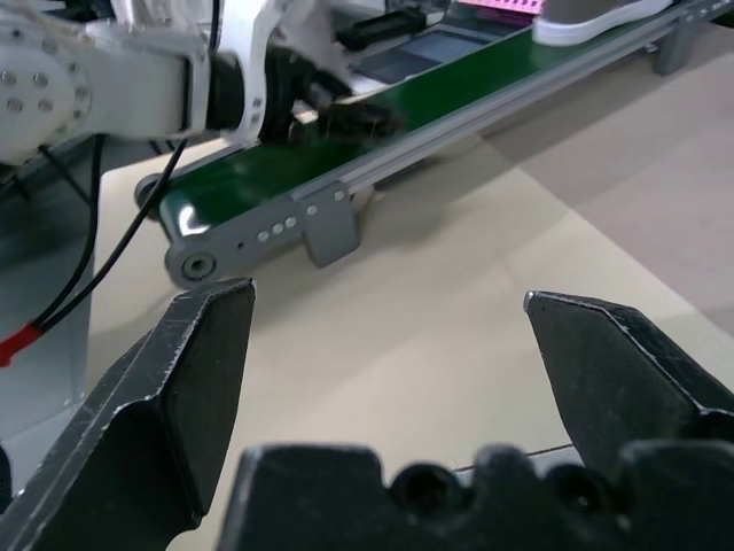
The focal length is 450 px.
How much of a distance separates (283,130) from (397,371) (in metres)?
0.184

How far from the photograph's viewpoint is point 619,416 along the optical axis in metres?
0.072

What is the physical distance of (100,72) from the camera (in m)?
0.236

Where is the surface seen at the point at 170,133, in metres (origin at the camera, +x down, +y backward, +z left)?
(-0.086, -0.278, 0.119)

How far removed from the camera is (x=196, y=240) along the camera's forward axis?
0.959 feet

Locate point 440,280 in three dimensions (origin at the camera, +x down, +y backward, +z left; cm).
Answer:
(0.5, -33.7, -5.7)

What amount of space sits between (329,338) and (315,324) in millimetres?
17

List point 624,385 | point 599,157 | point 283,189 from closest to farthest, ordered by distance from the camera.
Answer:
point 624,385, point 283,189, point 599,157

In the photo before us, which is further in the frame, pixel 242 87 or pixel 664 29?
pixel 664 29

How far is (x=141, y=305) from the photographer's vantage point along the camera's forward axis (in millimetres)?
359

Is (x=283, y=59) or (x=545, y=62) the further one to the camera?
(x=545, y=62)

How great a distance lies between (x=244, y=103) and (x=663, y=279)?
0.300 m

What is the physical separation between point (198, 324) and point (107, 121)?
23.2cm

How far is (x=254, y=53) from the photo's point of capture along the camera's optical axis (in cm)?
27.8

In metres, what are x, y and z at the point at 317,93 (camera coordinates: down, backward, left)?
(-0.124, -0.313, 0.032)

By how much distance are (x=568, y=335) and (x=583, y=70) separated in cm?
44.2

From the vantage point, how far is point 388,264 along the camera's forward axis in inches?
14.05

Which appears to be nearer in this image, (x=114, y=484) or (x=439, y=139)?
(x=114, y=484)

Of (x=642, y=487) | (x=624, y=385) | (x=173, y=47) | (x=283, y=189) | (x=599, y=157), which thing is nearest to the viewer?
(x=642, y=487)

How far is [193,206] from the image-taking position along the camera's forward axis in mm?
330

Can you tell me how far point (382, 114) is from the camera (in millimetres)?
330

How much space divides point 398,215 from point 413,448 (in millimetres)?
210

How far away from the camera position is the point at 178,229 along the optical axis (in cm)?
31.4
